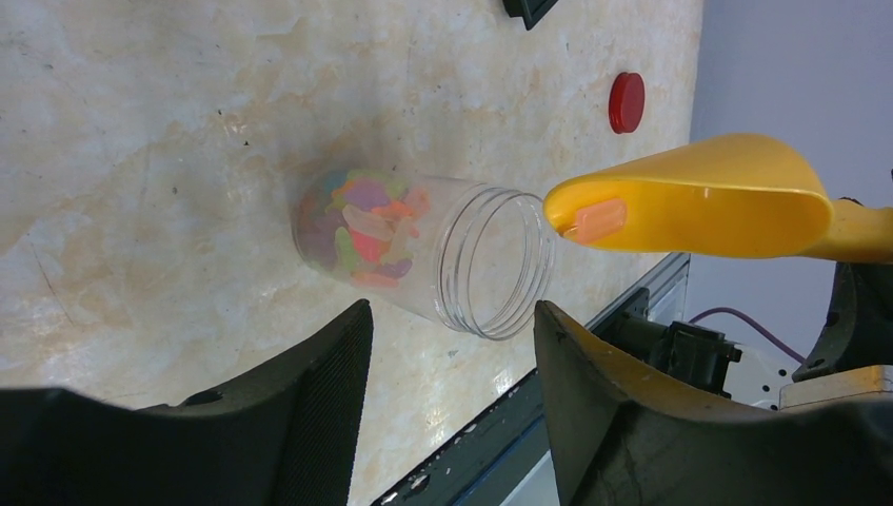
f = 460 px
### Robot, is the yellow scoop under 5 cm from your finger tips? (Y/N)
N

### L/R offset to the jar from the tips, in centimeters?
Probably 0.8 cm to the left.

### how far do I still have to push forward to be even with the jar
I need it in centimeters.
Around 4.1 cm forward.

